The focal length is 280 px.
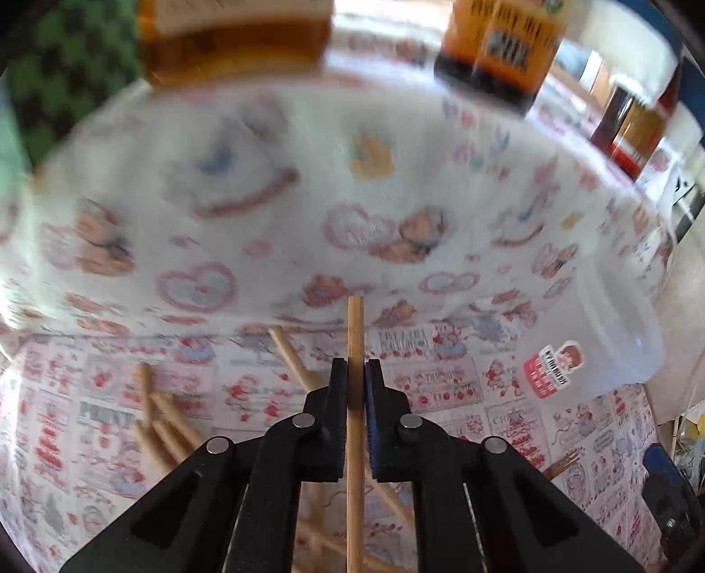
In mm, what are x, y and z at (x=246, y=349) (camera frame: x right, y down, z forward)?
(-72, 42, 175)

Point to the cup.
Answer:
[592, 327]

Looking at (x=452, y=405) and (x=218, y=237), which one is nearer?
(x=218, y=237)

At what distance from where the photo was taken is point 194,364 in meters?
0.16

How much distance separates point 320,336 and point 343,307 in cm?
3.7

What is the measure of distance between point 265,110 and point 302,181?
2.9 centimetres

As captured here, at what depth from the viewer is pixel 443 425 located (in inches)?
6.38

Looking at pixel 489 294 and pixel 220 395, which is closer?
pixel 220 395

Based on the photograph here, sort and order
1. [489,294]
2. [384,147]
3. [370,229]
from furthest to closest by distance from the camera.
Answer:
[489,294], [370,229], [384,147]

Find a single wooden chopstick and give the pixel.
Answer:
(354, 332)

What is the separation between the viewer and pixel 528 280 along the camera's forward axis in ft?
0.57

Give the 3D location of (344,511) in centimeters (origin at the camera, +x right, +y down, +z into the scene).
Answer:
(-0.5, 13.0, 12.2)

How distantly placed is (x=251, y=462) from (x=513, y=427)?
19.0 cm

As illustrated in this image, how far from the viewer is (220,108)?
6.9 cm

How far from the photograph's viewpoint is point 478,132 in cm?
9.0

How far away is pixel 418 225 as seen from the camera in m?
0.12

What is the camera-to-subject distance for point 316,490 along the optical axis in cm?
12.7

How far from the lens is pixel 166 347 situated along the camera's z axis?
6.40 inches

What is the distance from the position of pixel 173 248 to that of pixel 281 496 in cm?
9.8
